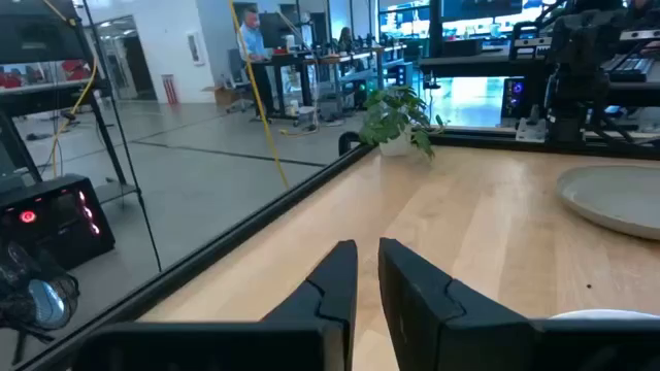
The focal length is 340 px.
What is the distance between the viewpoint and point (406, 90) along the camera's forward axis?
70.0 centimetres

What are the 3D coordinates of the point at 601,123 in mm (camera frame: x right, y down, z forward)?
(511, -125, 627)

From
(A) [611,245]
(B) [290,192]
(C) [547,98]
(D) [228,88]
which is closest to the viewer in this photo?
(A) [611,245]

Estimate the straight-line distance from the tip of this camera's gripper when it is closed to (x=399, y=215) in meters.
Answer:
0.367

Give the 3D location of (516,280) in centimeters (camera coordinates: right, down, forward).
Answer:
(18.0, 9.0, 32.6)

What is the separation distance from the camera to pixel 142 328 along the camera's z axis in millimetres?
35

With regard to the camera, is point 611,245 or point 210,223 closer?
point 611,245

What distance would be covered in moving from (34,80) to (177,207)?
116.9 cm

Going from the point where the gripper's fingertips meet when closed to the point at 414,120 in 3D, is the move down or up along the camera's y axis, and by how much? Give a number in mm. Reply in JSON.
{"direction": "up", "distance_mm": 152}

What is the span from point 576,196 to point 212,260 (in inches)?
19.28

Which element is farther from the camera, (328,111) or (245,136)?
(328,111)

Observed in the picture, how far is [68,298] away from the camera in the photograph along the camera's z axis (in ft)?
4.708

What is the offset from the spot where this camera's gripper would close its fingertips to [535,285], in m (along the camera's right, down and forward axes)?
(0.184, 0.074, 0.208)

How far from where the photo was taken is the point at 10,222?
1.679 m

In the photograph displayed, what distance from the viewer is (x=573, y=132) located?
61.1 centimetres

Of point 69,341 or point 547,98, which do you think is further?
point 547,98

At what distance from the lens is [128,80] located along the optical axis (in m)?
5.652

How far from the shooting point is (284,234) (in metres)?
0.451

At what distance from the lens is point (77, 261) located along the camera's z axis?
6.312 feet

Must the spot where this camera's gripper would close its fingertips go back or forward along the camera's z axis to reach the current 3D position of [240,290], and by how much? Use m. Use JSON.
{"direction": "forward", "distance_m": 0.243}

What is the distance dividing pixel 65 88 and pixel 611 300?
284.4 centimetres

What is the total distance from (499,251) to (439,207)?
12.0cm

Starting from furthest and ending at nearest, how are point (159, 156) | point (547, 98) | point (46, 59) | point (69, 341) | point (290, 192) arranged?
point (159, 156)
point (46, 59)
point (547, 98)
point (290, 192)
point (69, 341)

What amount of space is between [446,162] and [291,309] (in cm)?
62.2

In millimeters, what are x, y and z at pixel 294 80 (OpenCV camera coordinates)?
(-529, -1494, 4602)

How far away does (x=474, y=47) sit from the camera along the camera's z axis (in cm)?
111.7

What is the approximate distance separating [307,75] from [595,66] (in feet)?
13.826
